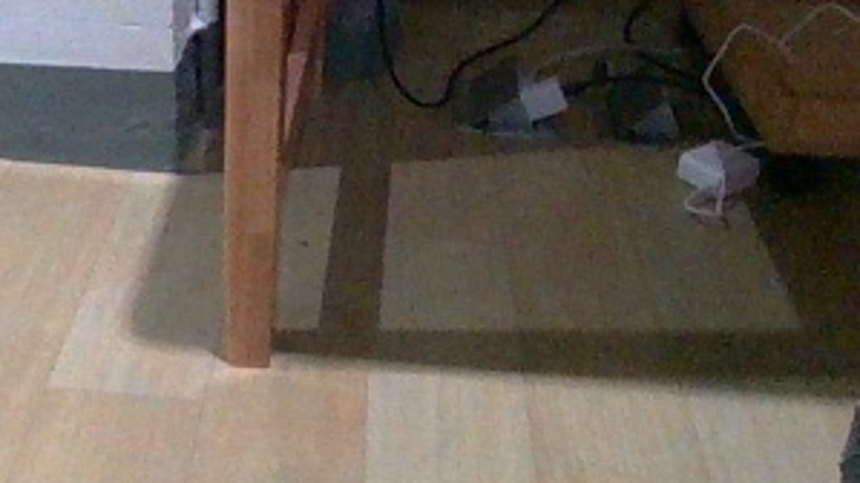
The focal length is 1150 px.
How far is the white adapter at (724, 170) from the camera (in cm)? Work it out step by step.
Real span ~ 7.2 cm
Edges: (683, 157), (754, 181)
Span in pixels = sqrt((754 - 683)**2 + (181 - 157)**2) = 75 px
Depth = focal length * real span / span in pixels = 1150 * 7.2 / 75 = 110.4 cm
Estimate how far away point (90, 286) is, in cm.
97.7
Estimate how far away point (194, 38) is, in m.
1.093
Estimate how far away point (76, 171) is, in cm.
113.6
